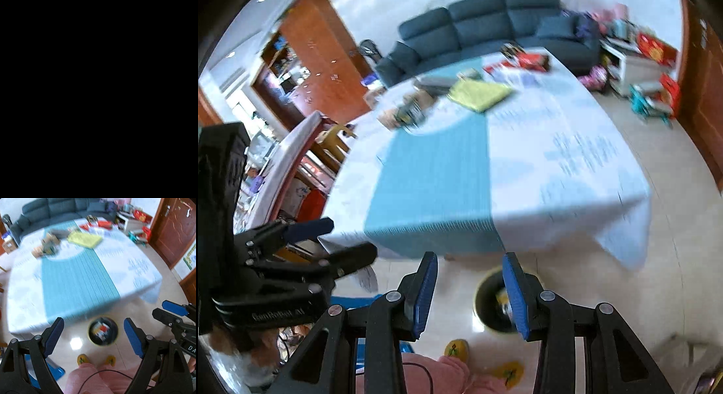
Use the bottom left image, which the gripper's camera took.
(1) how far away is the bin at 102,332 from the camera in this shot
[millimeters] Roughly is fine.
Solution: Roughly 790 mm.
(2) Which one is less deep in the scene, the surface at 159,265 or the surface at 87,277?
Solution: The surface at 87,277.
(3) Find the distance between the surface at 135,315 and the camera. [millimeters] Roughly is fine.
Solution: Roughly 943 mm.
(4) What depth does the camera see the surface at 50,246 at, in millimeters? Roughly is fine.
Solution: Roughly 303 mm.
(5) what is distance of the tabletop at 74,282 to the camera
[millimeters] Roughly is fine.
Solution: Roughly 296 mm.
